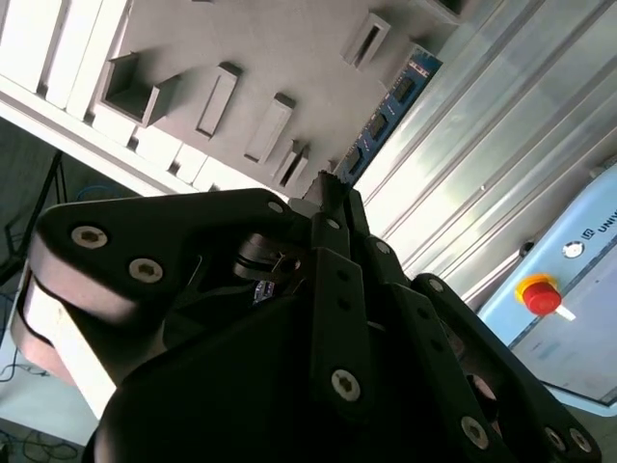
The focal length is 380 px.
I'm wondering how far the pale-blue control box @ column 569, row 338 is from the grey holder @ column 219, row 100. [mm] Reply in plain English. The direct distance between the grey holder @ column 219, row 100 and the pale-blue control box @ column 569, row 338 works out to 406 mm.
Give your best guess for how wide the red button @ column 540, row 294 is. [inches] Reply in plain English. The width of the red button @ column 540, row 294 is 1.2 in.
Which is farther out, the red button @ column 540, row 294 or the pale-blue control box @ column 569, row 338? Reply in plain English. As for the red button @ column 540, row 294 and the pale-blue control box @ column 569, row 338, the farther away is the pale-blue control box.
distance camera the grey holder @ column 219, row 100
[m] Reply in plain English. Along the camera's viewing axis, the grey holder @ column 219, row 100 is 0.293 m out.
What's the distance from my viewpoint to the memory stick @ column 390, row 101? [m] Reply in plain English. The memory stick @ column 390, row 101 appears at a camera distance of 0.153 m.
